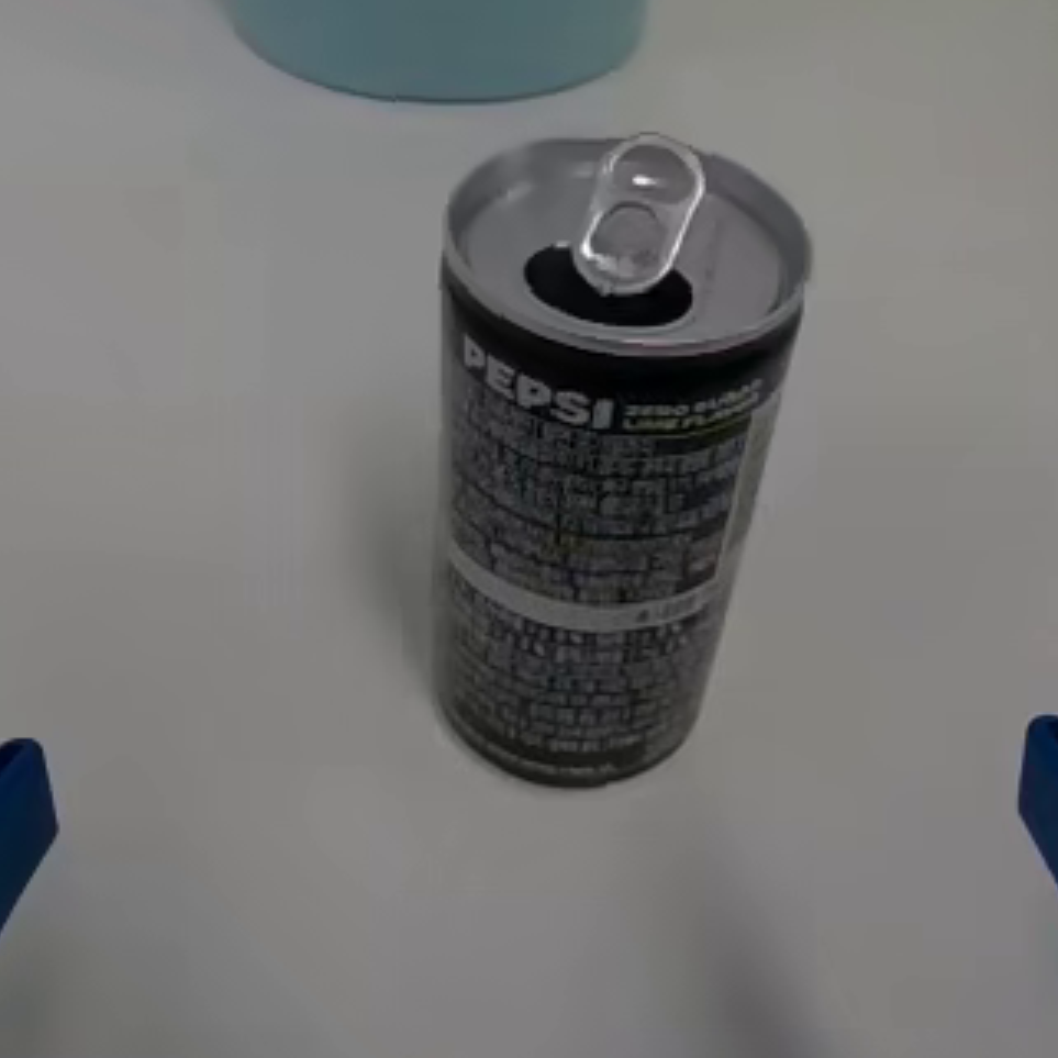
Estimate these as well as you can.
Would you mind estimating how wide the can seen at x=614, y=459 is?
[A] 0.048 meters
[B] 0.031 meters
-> A
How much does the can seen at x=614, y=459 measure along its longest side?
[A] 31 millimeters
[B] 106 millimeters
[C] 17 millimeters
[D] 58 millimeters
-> B
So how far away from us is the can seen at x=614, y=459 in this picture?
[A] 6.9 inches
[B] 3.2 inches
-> A
